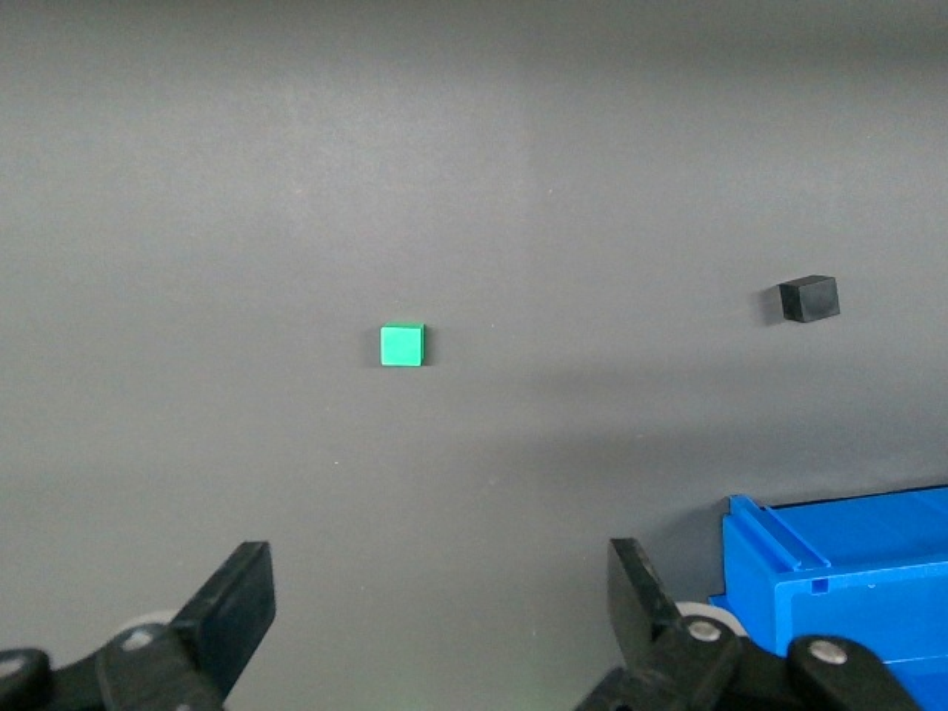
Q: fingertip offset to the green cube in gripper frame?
5.9cm left, 5.0cm up, 36.7cm forward
